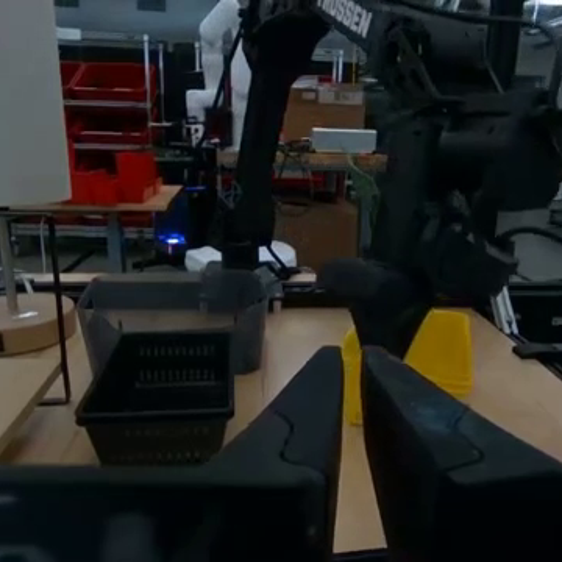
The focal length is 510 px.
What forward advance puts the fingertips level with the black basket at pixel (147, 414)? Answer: 0.218 m.
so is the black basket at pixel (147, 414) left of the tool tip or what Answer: Yep.
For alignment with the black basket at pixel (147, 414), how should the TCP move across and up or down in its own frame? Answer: Left by 0.132 m, down by 0.159 m.
